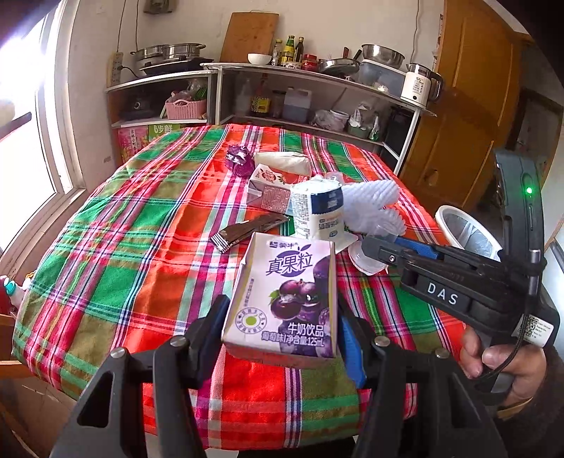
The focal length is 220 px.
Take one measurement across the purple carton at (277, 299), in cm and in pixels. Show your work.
Actual size ≈ 5.0 cm
Endpoints: (233, 294), (336, 307)
Size in the image = √((336 - 233)² + (307 - 294)²) = 104 px
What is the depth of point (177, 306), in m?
0.156
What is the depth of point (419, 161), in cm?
108.4
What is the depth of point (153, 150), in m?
0.372
